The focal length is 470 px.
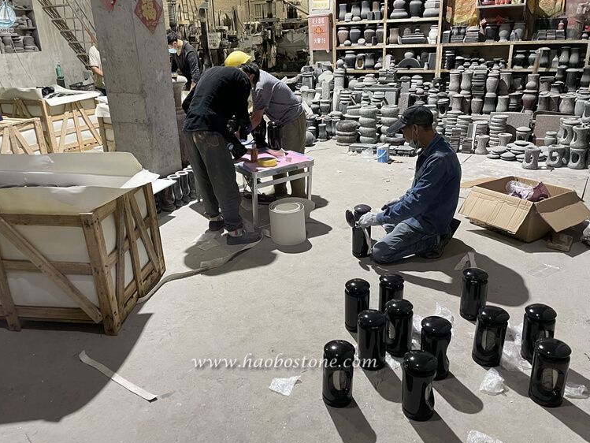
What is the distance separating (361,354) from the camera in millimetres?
2792

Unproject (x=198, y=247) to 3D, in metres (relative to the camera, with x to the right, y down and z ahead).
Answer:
(-0.93, 0.25, 4.48)

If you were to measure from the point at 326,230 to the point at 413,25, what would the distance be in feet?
25.0

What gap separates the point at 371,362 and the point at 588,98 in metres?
6.73

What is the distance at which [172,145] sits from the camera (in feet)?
18.3

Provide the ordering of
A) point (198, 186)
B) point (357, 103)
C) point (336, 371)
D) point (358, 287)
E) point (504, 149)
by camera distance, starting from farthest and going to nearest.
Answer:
point (357, 103), point (504, 149), point (198, 186), point (358, 287), point (336, 371)

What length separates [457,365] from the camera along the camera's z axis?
2801 mm

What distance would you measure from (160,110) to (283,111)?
1.38 m

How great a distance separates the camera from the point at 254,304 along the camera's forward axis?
11.4 feet

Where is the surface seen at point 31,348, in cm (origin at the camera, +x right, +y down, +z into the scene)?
(-171, 82, 303)

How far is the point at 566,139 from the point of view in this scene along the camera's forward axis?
686 cm

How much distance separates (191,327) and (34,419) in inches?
41.9

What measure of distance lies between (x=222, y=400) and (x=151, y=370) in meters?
0.53

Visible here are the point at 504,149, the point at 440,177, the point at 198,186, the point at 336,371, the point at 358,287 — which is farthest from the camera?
the point at 504,149

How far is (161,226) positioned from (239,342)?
2341 mm

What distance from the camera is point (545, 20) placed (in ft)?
30.3

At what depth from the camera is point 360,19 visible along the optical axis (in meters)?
10.7

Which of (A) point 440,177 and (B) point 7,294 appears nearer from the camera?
(B) point 7,294

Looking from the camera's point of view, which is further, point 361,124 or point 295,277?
point 361,124

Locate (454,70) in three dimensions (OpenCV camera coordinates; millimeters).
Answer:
(3096, -2936, 9212)

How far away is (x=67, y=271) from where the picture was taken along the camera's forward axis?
2.97 m

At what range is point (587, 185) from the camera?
5876 millimetres

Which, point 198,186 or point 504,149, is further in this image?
point 504,149
